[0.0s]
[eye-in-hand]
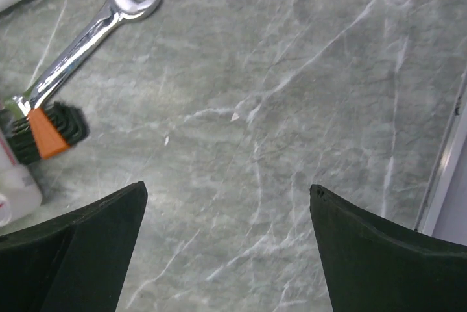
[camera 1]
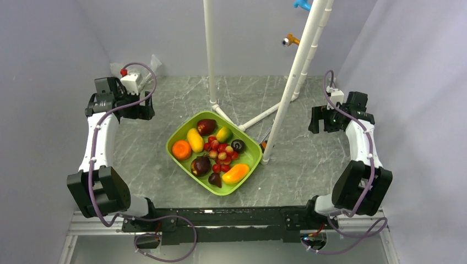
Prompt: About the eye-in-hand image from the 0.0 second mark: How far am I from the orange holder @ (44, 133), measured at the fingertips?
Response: around 0.240m

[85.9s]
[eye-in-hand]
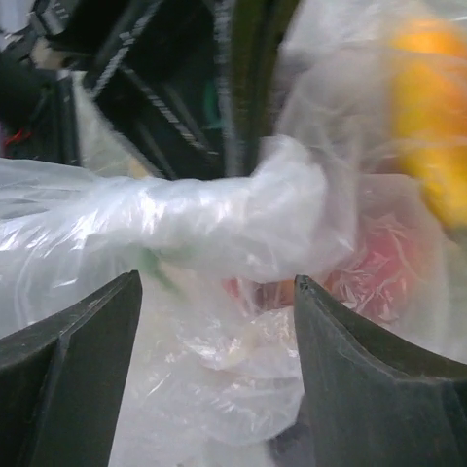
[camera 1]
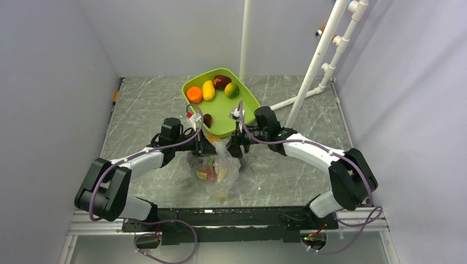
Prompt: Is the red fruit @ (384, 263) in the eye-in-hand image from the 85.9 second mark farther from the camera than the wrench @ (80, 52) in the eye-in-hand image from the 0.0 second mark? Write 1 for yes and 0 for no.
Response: 0

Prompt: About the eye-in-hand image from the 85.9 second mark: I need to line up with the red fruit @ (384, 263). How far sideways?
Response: right: 0.089m

